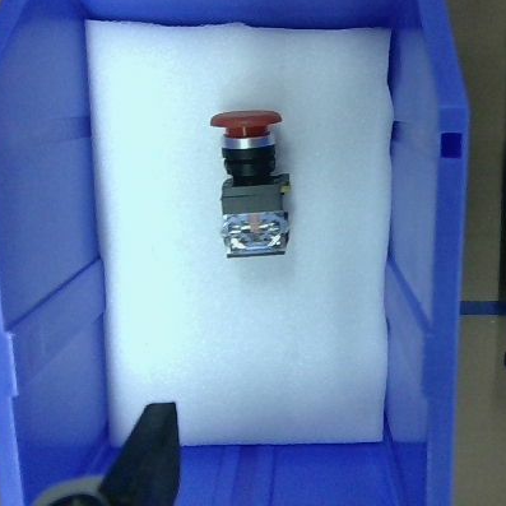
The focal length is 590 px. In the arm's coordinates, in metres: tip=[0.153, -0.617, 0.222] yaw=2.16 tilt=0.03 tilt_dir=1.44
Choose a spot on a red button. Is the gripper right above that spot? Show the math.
Red button: at (251, 181)
Spot straight below the gripper: (334, 256)
Gap right in the picture ≈ -0.043 m
Gap up in the picture ≈ 0.048 m
Picture right, in the arm's axes = (cos(yaw), sin(yaw)) = (cos(2.16), sin(2.16)) = (-0.556, 0.831)
Picture up, in the arm's axes = (-sin(yaw), cos(yaw)) = (-0.831, -0.556)
Move = gap right × picture right + gap up × picture up = -0.043 × (-0.556, 0.831) + 0.048 × (-0.831, -0.556) = (-0.016, -0.062) m
Goal = tip + move = (0.153, -0.617) + (-0.016, -0.062) = (0.137, -0.679) m
Distance to move = √((-0.016)² + (-0.062)²) = 0.064 m
Lined up (within 0.02 m)? 0.064 ≥ 0.02, so no
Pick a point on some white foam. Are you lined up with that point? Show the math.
White foam: at (161, 340)
Spot straight below the gripper: (334, 256)
Gap right in the picture ≈ -0.106 m
Gap up in the picture ≈ -0.051 m
Picture right, in the arm's axes = (cos(yaw), sin(yaw)) = (cos(2.16), sin(2.16)) = (-0.556, 0.831)
Picture up, in the arm's axes = (-sin(yaw), cos(yaw)) = (-0.831, -0.556)
Move = gap right × picture right + gap up × picture up = -0.106 × (-0.556, 0.831) + (-0.051) × (-0.831, -0.556) = (0.101, -0.060) m
Goal = tip + move = (0.153, -0.617) + (0.101, -0.060) = (0.254, -0.677) m
Distance to move = √(0.101² + (-0.060)²) = 0.117 m
Lined up (within 0.02 m)? 0.117 ≥ 0.02, so no
